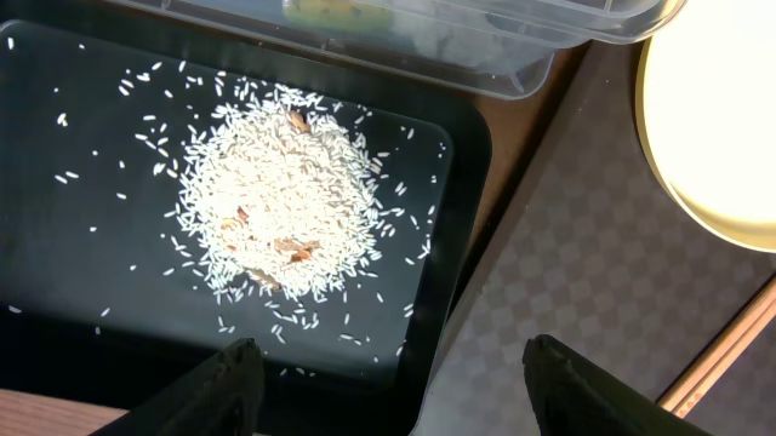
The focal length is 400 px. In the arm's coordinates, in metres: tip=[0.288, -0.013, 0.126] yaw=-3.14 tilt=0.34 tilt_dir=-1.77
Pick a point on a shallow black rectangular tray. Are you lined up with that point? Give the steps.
Shallow black rectangular tray: pixel (109, 369)
Going straight down, the gripper lands at: (373, 248)
Gap right in the image: about -0.149 m
Gap up in the image: about -0.069 m
Image right, in the arm's axes = (cos(yaw), sin(yaw)) = (cos(-3.14), sin(-3.14)) = (-1.000, -0.002)
Image up, in the arm's axes = (-sin(yaw), cos(yaw)) = (0.002, -1.000)
Move = gap right * image right + gap up * image up = -0.149 * (-1.000, -0.002) + (-0.069) * (0.002, -1.000) = (0.149, 0.069) m
Goal = tip + move = (0.288, -0.013) + (0.149, 0.069) = (0.437, 0.056) m
Distance to move = sqrt(0.149^2 + 0.069^2) = 0.164 m
Lined up (within 0.02 m)? 0.164 >= 0.02, so no
